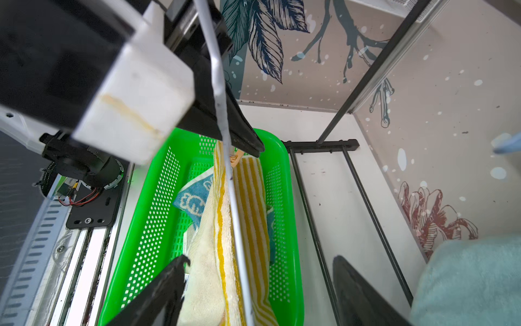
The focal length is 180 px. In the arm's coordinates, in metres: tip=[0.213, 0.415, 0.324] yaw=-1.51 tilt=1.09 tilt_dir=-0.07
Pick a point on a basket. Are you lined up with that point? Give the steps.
Basket: at (160, 223)
Spot straight below the gripper: (221, 287)
Gap right in the image ≈ -0.122 m
Gap up in the image ≈ 0.089 m
Image right, in the arm's axes = (cos(yaw), sin(yaw)) = (cos(-1.51), sin(-1.51)) = (0.061, -0.998)
Image up, in the arm's axes = (-sin(yaw), cos(yaw)) = (0.998, 0.061)
Move = gap right · image right + gap up · image up = -0.122 · (0.061, -0.998) + 0.089 · (0.998, 0.061) = (0.081, 0.127) m
Goal = tip + move = (0.213, 0.415) + (0.081, 0.127) = (0.294, 0.542) m
Length of the move = √(0.081² + 0.127²) = 0.151 m
Lined up (within 0.02 m)? 0.151 ≥ 0.02, so no
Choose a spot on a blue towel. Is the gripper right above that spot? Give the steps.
Blue towel: at (469, 287)
Spot straight below the gripper: (221, 287)
Gap right in the image ≈ 0.355 m
Gap up in the image ≈ 0.000 m
Image right, in the arm's axes = (cos(yaw), sin(yaw)) = (cos(-1.51), sin(-1.51)) = (0.061, -0.998)
Image up, in the arm's axes = (-sin(yaw), cos(yaw)) = (0.998, 0.061)
Move = gap right · image right + gap up · image up = 0.355 · (0.061, -0.998) + 0.000 · (0.998, 0.061) = (0.022, -0.354) m
Goal = tip + move = (0.213, 0.415) + (0.022, -0.354) = (0.235, 0.061) m
Length of the move = √(0.022² + (-0.354)²) = 0.355 m
Lined up (within 0.02 m)? 0.355 ≥ 0.02, so no
